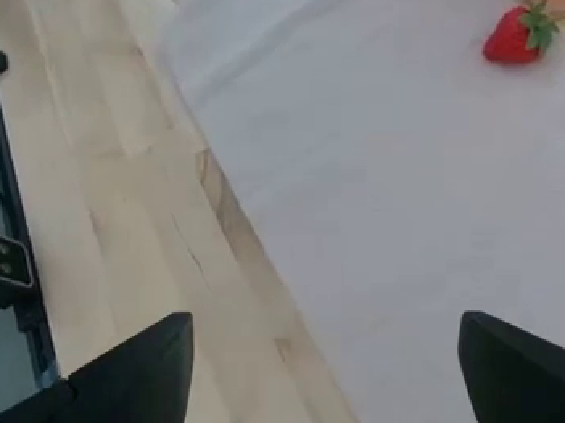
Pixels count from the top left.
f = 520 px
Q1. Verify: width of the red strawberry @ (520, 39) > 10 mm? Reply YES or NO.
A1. YES

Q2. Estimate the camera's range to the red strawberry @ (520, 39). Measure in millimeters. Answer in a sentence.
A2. Along the camera's viewing axis, the red strawberry @ (520, 39) is 316 mm out.

